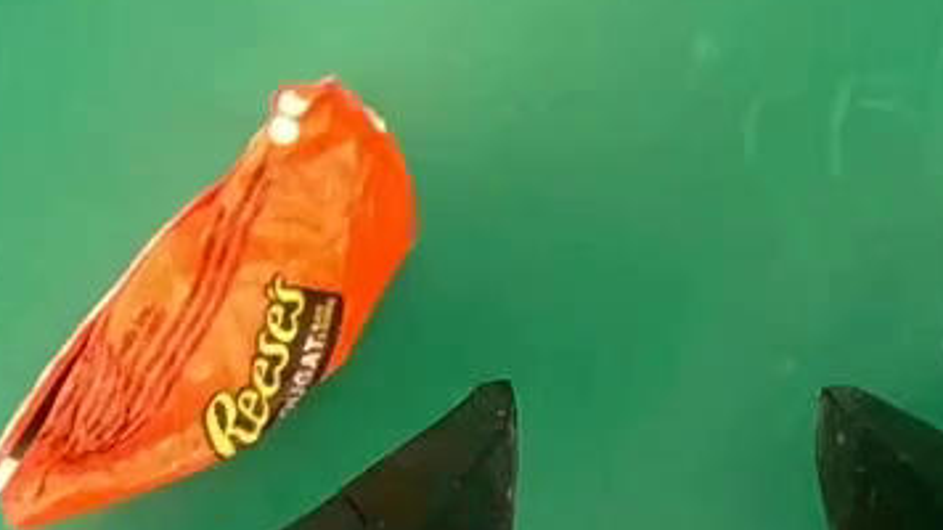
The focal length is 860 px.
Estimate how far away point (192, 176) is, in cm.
15.0
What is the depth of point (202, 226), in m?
0.130
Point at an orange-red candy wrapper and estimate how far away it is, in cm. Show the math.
Location: (226, 321)
Edge pixels: (58, 521), (389, 135)
Size in the image = sqrt((389 - 58)^2 + (521 - 135)^2) = 508 px
Physical size ≈ 7.9 cm
Depth = focal length * physical size / size in the image = 860 * 7.9 / 508 = 13.4 cm
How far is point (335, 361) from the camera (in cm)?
14.0
